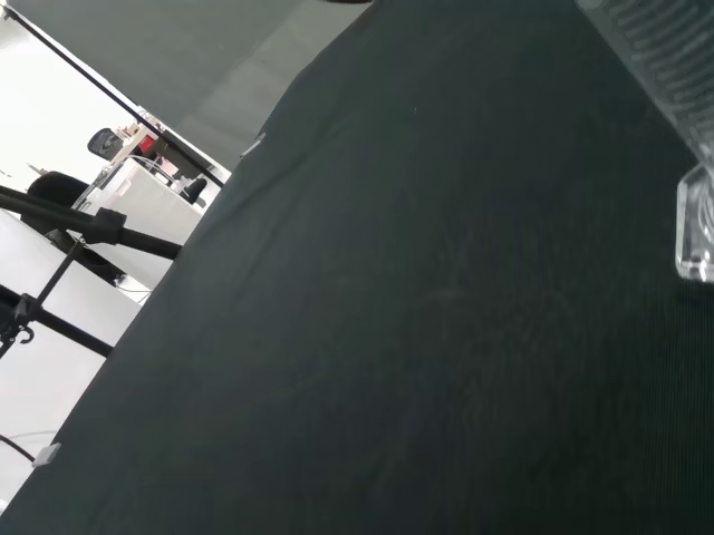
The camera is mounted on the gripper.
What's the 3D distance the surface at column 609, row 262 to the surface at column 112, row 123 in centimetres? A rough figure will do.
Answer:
The actual distance between the surface at column 609, row 262 and the surface at column 112, row 123 is close to 790cm.
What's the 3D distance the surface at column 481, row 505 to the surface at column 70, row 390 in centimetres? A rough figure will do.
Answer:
The actual distance between the surface at column 481, row 505 and the surface at column 70, row 390 is close to 203cm.
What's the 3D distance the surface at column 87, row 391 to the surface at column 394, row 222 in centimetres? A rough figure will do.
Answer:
The actual distance between the surface at column 87, row 391 and the surface at column 394, row 222 is close to 41cm.
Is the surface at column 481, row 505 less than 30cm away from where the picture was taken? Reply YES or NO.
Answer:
YES
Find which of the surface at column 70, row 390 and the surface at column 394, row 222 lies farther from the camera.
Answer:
In terms of distance to the camera, between the surface at column 70, row 390 and the surface at column 394, row 222 the larger belongs to the surface at column 70, row 390.
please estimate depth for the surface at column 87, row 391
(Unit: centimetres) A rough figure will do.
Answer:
The camera depth at the surface at column 87, row 391 is 63cm.
